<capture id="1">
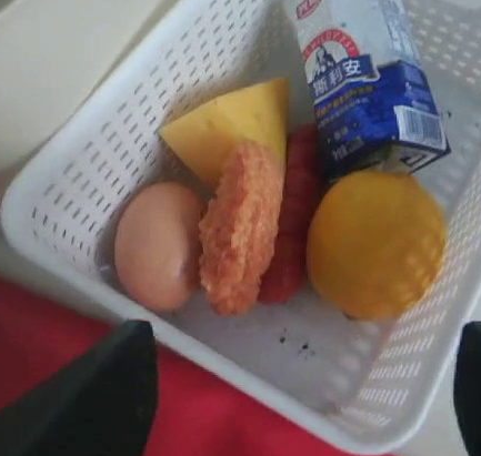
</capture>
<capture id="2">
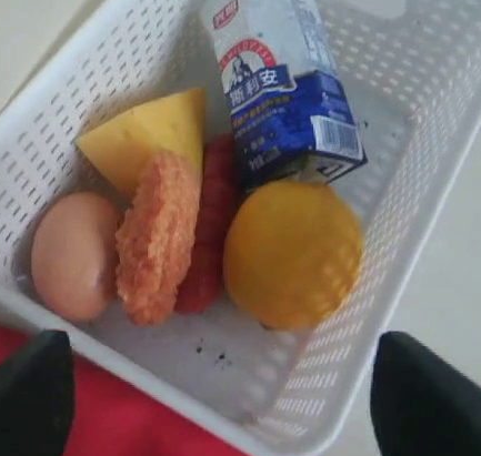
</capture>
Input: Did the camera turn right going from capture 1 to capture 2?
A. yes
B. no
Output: A
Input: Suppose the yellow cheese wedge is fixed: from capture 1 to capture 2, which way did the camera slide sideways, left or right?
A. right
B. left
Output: A
